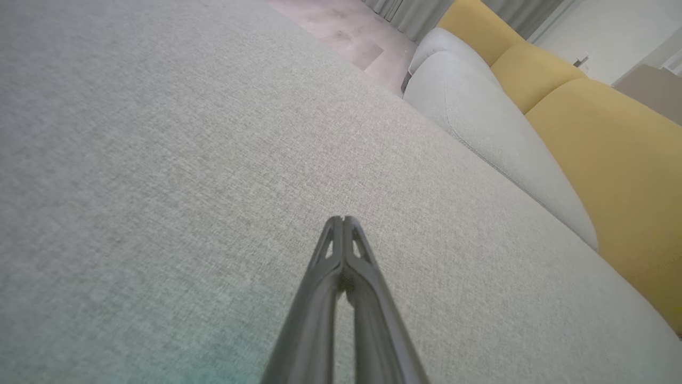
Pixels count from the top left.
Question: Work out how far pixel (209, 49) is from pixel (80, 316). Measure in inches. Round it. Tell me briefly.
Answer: ~8 inches

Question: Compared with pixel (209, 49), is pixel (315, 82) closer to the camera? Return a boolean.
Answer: false

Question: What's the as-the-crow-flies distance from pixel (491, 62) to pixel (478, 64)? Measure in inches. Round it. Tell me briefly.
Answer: Around 40 inches.

